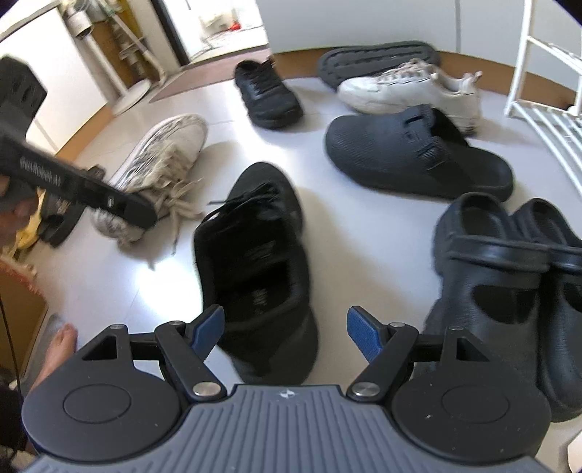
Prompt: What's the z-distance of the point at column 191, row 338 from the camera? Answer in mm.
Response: 98mm

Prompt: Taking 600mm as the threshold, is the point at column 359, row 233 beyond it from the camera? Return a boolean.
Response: False

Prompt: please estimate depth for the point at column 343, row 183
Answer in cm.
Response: 38.2cm

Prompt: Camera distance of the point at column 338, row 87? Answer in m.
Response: 0.530m

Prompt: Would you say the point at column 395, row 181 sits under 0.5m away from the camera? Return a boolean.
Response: True

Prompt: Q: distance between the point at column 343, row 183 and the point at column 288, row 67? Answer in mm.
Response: 476mm

